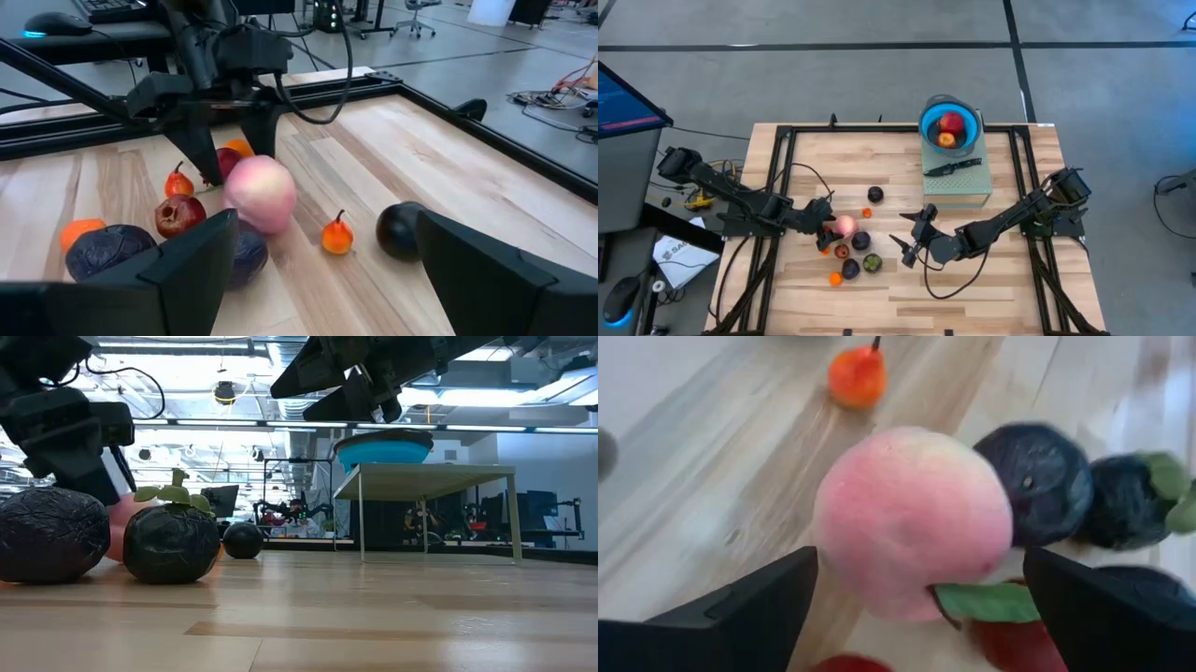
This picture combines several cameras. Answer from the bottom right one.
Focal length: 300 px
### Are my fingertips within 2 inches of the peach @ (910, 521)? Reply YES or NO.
YES

